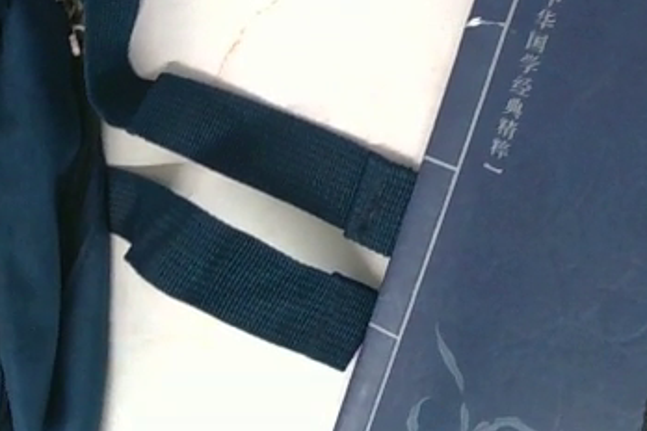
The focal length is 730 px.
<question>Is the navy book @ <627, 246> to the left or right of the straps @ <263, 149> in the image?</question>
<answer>right</answer>
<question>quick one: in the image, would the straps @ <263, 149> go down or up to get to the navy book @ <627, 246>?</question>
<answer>down</answer>
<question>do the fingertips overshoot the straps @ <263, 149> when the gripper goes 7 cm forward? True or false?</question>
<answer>false</answer>
